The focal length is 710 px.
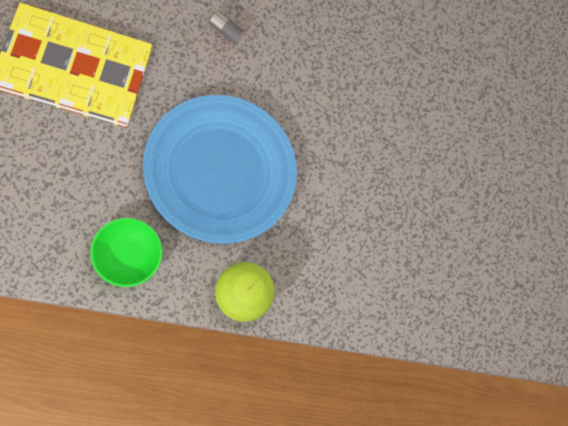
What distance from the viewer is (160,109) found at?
1.038 meters

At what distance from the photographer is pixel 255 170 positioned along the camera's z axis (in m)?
1.045

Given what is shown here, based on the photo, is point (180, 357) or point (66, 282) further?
point (180, 357)

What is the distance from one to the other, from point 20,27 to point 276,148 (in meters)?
0.401

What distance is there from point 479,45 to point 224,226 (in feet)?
1.783

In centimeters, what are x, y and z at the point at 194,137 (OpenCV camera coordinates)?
(-13.1, -11.1, 103.6)

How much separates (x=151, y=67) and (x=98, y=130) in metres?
0.126

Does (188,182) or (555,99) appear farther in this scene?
(555,99)

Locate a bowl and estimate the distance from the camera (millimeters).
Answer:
(126,252), 977 millimeters

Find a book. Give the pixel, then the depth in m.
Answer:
(71,65), 1.009 m

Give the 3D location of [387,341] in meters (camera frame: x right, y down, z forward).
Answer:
(0.152, 0.188, 1.035)

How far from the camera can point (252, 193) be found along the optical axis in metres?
1.036

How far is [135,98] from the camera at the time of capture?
3.387 feet

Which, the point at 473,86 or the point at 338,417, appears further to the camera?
the point at 338,417

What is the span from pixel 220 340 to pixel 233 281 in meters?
0.724

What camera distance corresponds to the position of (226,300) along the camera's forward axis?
36.82 inches

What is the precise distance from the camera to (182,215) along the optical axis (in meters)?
0.997

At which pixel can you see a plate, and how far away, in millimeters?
(220, 169), 1033 millimeters

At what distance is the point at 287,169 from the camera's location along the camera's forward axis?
1042 mm

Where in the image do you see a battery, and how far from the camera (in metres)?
(226,27), 1.064 metres

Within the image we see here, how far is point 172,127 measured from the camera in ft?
3.350
